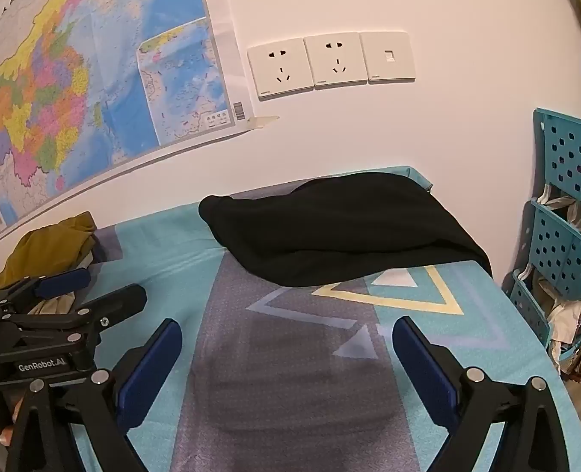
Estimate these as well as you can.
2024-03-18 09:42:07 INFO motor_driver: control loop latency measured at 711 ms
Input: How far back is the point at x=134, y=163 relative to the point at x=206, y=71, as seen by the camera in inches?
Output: 2.5
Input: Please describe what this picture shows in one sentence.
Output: The picture shows a robotic gripper in front of a bed-like surface with a patterned cover and a black cloth on it, beside a wall bearing a map and electrical outlets.
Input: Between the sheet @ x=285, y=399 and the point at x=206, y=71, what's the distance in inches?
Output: 16.4
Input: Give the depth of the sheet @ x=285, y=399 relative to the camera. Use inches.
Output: 6.4
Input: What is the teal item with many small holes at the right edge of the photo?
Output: It is a perforated basket-style rack with stacked tiers.
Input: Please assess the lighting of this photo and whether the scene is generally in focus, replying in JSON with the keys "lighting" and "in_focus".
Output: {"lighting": "bright", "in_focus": true}
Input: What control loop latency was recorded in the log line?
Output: The recorded control loop latency was 711 ms.
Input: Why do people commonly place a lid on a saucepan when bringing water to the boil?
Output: A lid retains heat, so the water boils sooner.
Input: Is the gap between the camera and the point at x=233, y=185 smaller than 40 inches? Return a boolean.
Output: true
